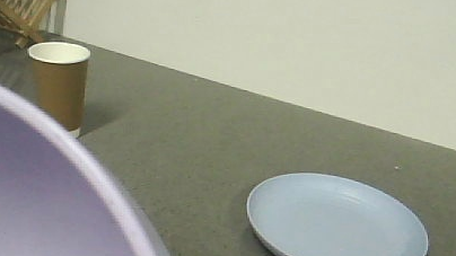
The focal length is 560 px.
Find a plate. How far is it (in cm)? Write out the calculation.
Pixel: (332, 226)
Endpoints: (247, 204), (425, 253)
Size in the image = sqrt((425 - 247)^2 + (253 - 204)^2) = 185 px
Actual size: about 21.9 cm
Distance = focal length * actual size / size in the image = 560 * 21.9 / 185 = 66.3 cm
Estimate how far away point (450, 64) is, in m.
0.940
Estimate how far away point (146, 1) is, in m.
1.178
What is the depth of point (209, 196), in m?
0.771
